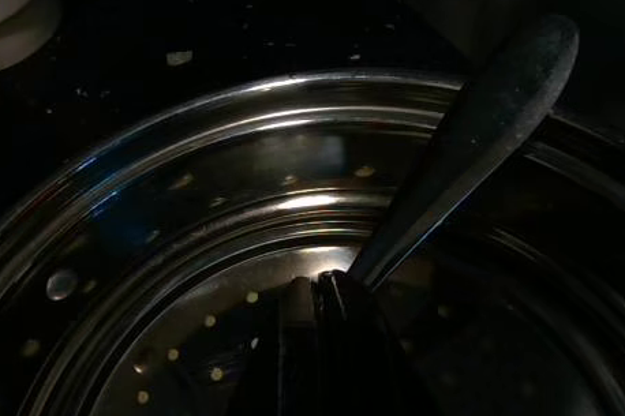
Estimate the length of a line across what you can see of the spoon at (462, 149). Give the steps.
Physical size ≈ 1.4 cm
Edge pixels: (439, 127), (489, 175)
Apparent size = √((489 - 439)² + (175 - 127)²) = 69 px
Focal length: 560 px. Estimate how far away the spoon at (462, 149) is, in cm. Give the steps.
Distance from the camera = focal length × physical size / apparent size = 560 × 1.4 / 69 = 11.4 cm
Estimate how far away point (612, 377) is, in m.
0.135
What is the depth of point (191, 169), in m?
0.152
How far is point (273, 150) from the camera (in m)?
0.153
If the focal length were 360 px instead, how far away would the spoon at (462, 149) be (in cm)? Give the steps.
Distance from the camera = focal length × physical size / apparent size = 360 × 1.4 / 69 = 7.3 cm
